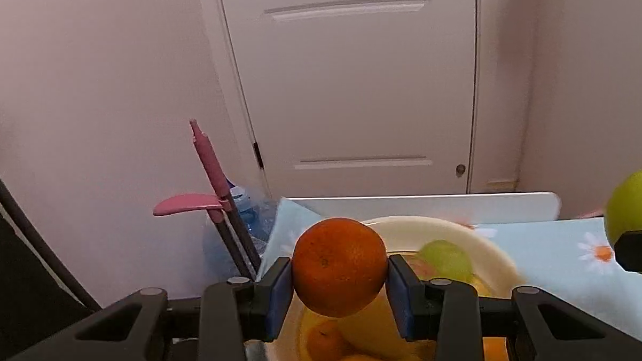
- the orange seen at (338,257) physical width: 3.2 centimetres
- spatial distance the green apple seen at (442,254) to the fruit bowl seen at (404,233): 6.5 centimetres
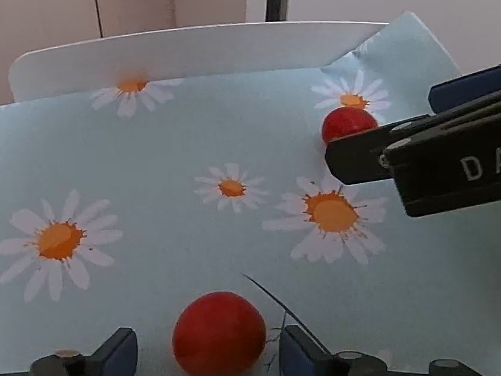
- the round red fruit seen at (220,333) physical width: 3.3 centimetres
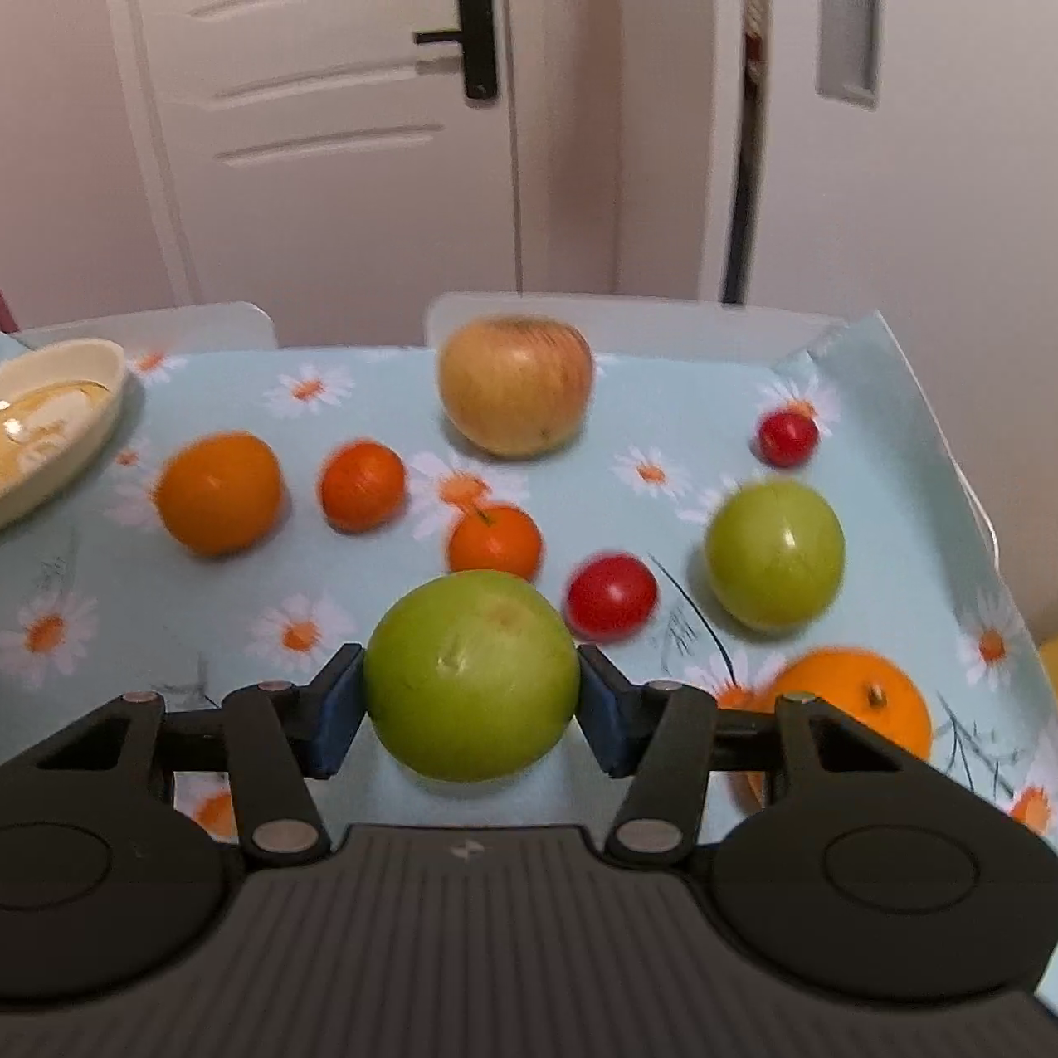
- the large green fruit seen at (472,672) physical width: 4.3 centimetres
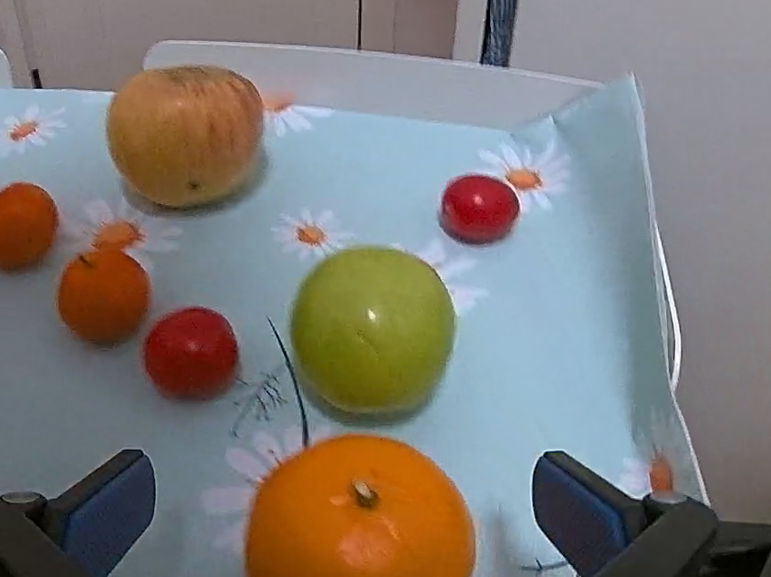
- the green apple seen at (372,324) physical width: 5.3 centimetres
